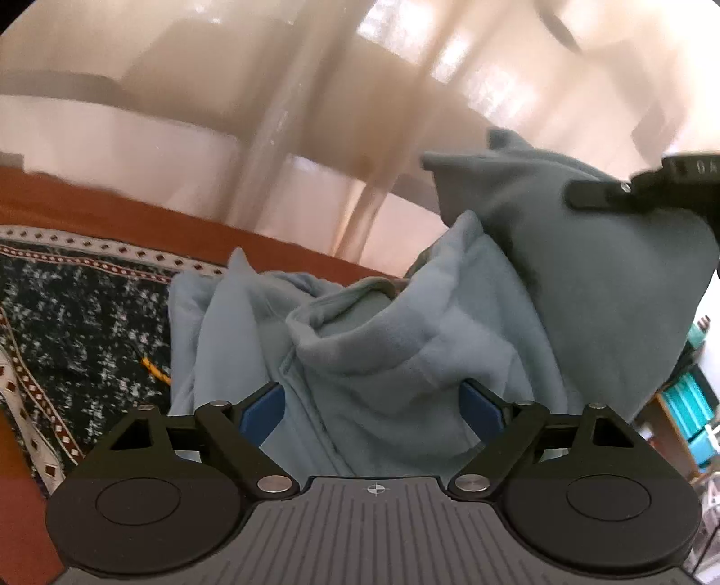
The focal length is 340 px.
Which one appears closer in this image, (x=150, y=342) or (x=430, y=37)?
(x=150, y=342)

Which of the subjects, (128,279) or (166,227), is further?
(166,227)

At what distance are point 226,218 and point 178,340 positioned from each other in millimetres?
265

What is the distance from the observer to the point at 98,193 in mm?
298

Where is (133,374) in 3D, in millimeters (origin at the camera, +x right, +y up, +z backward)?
(-171, -50, -198)

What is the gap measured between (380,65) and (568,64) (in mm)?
330

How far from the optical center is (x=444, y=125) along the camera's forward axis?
0.44 m

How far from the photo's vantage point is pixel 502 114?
442 millimetres

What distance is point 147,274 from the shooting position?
0.873 ft

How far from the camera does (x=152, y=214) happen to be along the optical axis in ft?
1.10

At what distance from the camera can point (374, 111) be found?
40.7 centimetres

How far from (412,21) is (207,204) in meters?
0.38

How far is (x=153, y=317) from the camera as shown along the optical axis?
240 mm

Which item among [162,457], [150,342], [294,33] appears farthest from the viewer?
[294,33]

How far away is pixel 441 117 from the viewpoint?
43.2cm

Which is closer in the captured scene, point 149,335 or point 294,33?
point 149,335

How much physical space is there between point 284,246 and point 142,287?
0.23 m

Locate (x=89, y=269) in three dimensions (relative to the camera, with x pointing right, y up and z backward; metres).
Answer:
(-0.253, 0.032, -0.227)

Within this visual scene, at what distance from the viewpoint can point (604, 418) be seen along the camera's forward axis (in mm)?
74

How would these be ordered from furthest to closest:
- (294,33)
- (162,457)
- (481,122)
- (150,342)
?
(481,122) > (294,33) > (150,342) > (162,457)

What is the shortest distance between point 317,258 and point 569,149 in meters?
0.50

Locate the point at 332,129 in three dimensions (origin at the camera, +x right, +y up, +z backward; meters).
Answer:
(-0.049, 0.236, -0.410)

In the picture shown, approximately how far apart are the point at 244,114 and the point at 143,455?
16.79 inches
